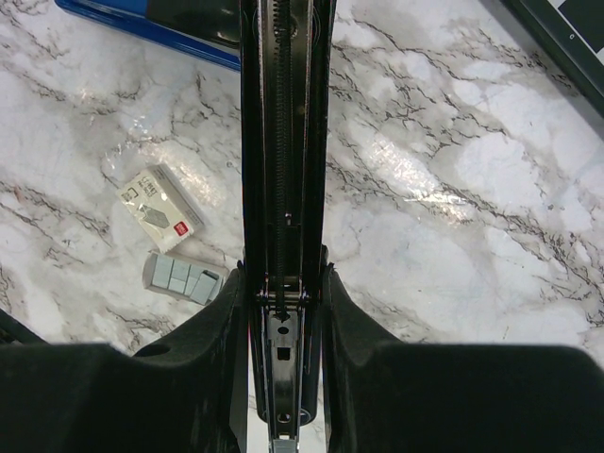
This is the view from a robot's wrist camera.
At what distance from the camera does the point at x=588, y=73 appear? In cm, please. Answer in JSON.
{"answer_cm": 21.5}
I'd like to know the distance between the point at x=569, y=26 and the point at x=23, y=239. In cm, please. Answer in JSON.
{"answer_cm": 39.3}
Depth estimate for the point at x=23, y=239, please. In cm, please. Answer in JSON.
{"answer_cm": 27.9}
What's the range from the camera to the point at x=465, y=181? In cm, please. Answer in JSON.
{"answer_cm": 25.3}
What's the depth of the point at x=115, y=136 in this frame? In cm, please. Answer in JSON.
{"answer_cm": 25.7}
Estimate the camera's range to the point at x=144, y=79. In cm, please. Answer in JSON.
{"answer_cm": 24.7}
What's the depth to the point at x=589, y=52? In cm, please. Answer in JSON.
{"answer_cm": 21.2}
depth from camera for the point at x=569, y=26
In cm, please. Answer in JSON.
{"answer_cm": 20.9}
